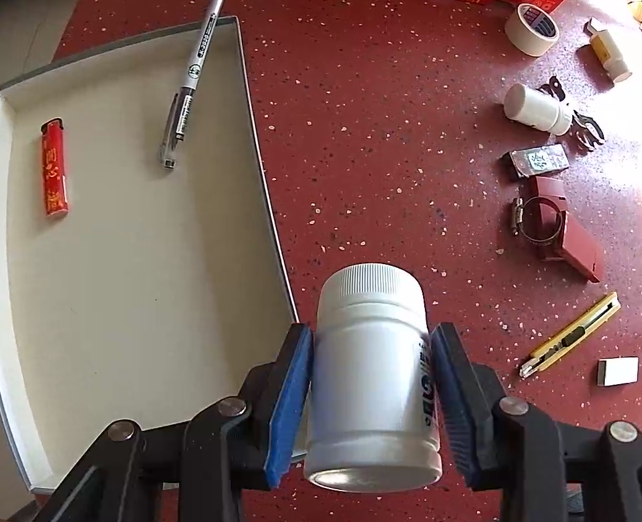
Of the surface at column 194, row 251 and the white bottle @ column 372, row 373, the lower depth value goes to the white bottle @ column 372, row 373.
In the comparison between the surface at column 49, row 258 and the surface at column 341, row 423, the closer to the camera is the surface at column 341, row 423.
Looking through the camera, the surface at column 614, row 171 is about 0.292m away.
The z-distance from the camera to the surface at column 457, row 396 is 0.084m.
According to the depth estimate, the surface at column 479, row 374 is 0.089m from the camera.
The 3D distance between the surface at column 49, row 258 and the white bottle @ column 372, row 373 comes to 0.234m.
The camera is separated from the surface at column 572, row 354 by 0.255m.
